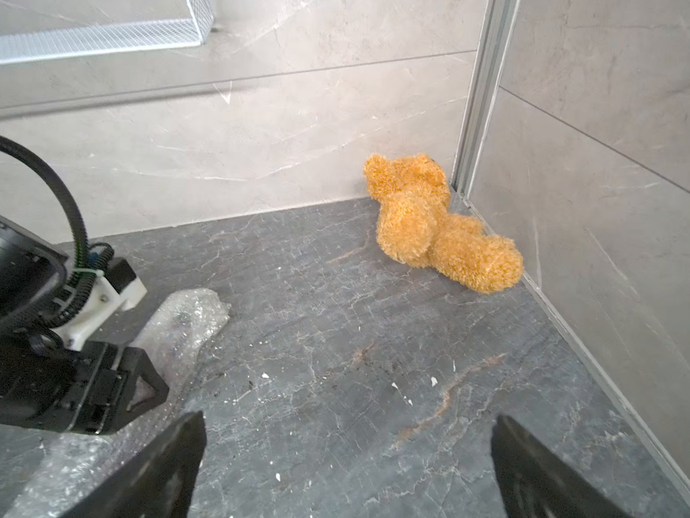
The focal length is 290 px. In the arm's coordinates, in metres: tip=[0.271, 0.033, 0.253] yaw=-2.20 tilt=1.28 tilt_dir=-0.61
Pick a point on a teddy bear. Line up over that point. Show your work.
Teddy bear: pixel (425, 237)
Going straight down, the gripper lands: below the picture
Offset right in the picture ≈ 0.074 m
Offset up in the picture ≈ 0.218 m
Picture right, in the arm's axes = (cos(yaw), sin(yaw)) = (cos(-2.20), sin(-2.20)) = (-0.589, -0.808)
Picture up, in the arm's axes = (-sin(yaw), cos(yaw)) = (0.808, -0.589)
Move = offset right × picture right + offset up × picture up = 0.074 × (-0.589, -0.808) + 0.218 × (0.808, -0.589) = (0.133, -0.188) m
Target = tip + move = (0.271, 0.033) + (0.133, -0.188) = (0.404, -0.155) m
Distance to move = √(0.133² + (-0.188)²) = 0.230 m
Lined up to begin with (within 0.02 m)? 0.230 ≥ 0.02, so no
